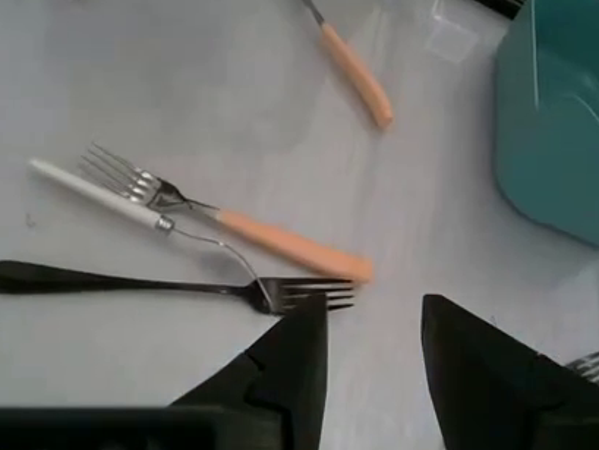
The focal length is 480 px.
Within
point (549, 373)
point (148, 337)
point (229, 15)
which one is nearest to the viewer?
point (549, 373)

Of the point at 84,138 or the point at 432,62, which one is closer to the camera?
the point at 84,138

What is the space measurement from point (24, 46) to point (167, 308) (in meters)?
0.212

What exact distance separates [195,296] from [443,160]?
24.8 centimetres

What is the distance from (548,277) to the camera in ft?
1.290

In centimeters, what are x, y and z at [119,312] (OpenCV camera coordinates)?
(-10.3, 5.1, 28.0)

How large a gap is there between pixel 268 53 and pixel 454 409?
14.72 inches

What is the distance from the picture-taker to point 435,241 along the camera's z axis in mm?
374

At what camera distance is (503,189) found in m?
0.417

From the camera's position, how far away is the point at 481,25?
53.4 centimetres

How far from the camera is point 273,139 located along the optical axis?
1.212 ft

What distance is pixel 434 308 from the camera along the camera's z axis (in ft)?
0.328

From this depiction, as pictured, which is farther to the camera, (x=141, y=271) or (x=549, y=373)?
(x=141, y=271)

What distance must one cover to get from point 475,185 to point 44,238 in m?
0.334

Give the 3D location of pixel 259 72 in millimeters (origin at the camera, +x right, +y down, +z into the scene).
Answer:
(-32, -125, 397)

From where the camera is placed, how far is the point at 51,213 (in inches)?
11.59

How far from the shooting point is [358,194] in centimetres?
37.1

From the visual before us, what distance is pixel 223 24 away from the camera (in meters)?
0.410

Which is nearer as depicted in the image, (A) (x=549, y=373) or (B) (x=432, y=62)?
(A) (x=549, y=373)

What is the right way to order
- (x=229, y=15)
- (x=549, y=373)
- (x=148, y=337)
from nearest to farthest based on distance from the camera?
(x=549, y=373) → (x=148, y=337) → (x=229, y=15)

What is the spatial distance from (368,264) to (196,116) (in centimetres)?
16.6

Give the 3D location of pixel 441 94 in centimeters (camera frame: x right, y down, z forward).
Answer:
(13.9, -12.7, 45.7)

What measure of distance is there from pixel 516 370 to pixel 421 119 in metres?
0.391
